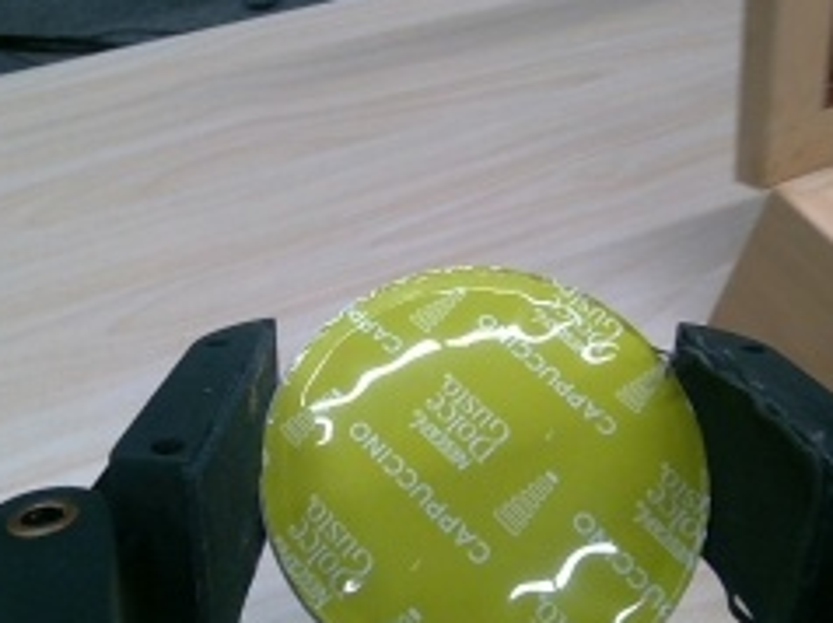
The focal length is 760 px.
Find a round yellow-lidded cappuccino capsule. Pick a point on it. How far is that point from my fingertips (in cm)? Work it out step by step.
Where the fingertips would meet: pixel (478, 393), depth ~ 11.4 cm
Round yellow-lidded cappuccino capsule: pixel (488, 460), depth ~ 8.6 cm
Ahead = object depth - fingertip depth = 8.6 - 11.4 = -2.8 cm
Right of the fingertips ~ -0.1 cm
Down from the fingertips ~ 0.6 cm
Total distance = sqrt(ahead**2 + right**2 + down**2) = sqrt((-2.8)**2 + (-0.1)**2 + 0.6**2) = 2.9 cm
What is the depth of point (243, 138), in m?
0.334
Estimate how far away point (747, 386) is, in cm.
8.4
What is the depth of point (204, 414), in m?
0.078
